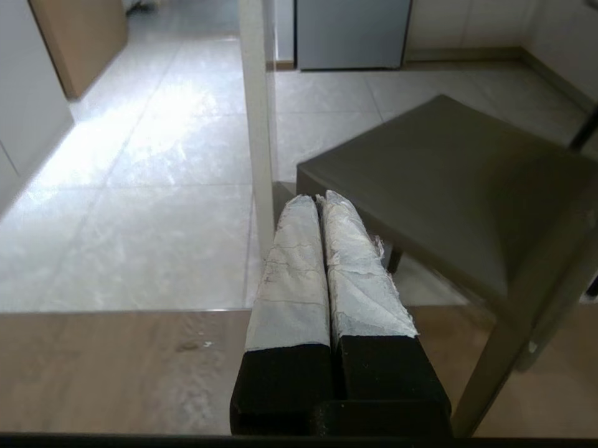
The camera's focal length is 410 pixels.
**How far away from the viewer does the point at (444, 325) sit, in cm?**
about 114.7 cm

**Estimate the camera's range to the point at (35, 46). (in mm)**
about 1706 mm

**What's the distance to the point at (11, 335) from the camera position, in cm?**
about 110.0 cm

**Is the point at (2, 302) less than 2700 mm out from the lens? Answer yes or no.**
yes

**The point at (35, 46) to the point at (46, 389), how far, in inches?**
about 58.3 in

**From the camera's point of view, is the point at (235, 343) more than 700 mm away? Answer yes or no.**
yes

